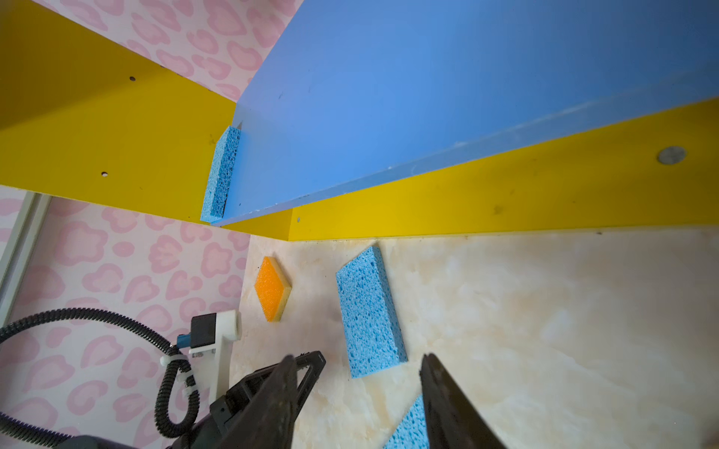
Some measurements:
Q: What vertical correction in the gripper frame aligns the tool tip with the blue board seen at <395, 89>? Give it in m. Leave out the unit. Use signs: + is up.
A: 0.088
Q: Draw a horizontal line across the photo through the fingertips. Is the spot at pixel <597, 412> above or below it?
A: Below.
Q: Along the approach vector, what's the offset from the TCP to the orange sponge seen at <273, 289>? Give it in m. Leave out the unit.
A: 0.309
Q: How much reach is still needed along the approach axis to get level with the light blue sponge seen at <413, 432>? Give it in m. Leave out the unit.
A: 0.055
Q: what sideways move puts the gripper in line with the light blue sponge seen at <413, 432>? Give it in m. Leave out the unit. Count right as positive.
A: 0.049
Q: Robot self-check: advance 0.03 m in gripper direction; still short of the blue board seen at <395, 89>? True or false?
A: True.
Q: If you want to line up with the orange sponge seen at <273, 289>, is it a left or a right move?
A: left
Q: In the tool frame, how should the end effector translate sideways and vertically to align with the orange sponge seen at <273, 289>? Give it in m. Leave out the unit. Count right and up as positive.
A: (-0.152, -0.223)
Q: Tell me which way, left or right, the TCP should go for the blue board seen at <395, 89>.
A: right
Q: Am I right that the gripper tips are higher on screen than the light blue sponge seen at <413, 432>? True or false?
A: True.
